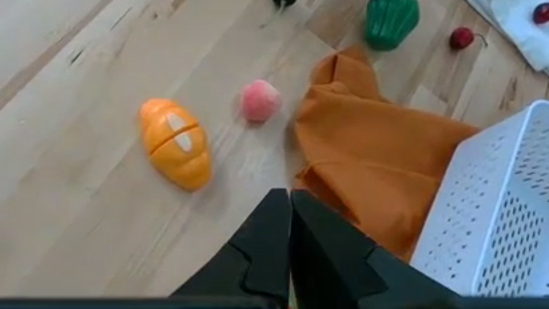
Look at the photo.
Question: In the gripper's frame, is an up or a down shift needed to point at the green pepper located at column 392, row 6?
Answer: up

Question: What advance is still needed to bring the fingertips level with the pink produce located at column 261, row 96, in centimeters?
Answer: 23.3 centimeters

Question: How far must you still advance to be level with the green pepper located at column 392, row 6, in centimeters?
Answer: 31.5 centimeters

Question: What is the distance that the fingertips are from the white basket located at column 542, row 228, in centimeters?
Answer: 40.5 centimeters

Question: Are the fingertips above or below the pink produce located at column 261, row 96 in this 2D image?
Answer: below

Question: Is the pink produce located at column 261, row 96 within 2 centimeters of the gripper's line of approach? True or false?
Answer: false

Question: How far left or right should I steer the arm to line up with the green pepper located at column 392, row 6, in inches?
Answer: 4.4 inches right

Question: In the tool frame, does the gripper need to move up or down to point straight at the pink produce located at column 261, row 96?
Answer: down

